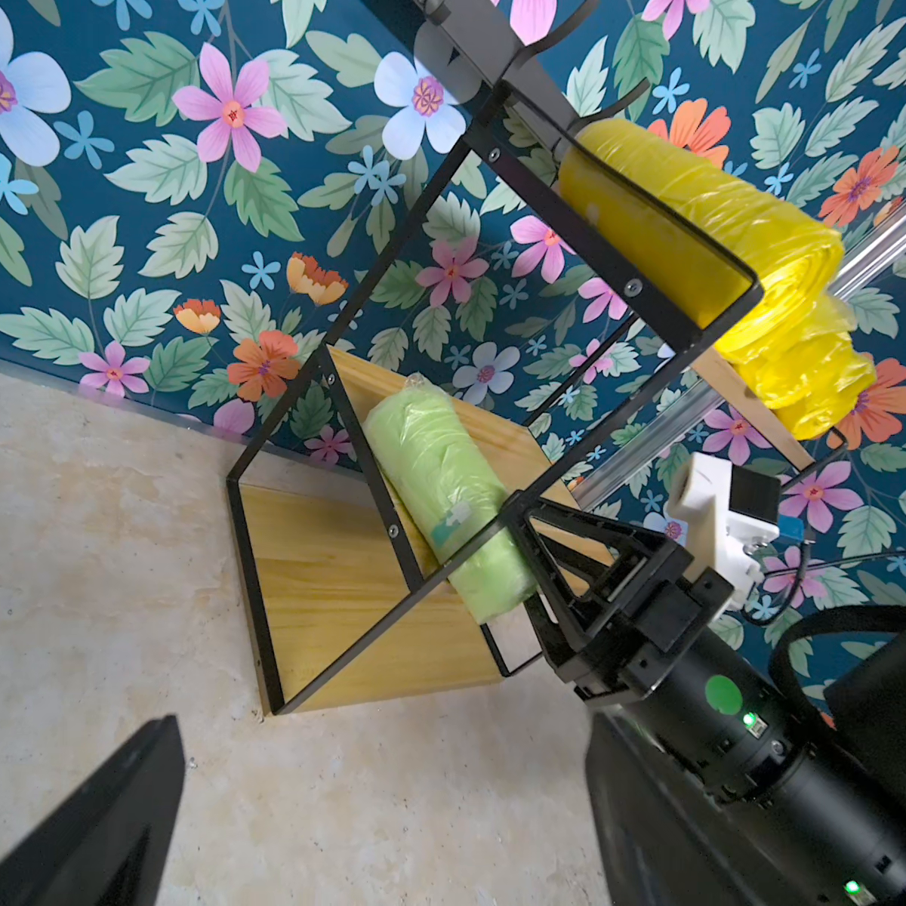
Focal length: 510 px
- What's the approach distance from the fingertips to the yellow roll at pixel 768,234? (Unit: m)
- 0.160 metres.
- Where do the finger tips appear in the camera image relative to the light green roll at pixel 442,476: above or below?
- Below.
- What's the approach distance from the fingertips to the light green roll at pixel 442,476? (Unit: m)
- 0.200 metres.
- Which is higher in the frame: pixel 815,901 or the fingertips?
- The fingertips.
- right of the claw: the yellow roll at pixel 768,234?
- Yes.
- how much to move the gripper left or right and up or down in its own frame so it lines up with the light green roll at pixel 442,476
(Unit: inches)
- Right 1.1 inches, down 2.2 inches.
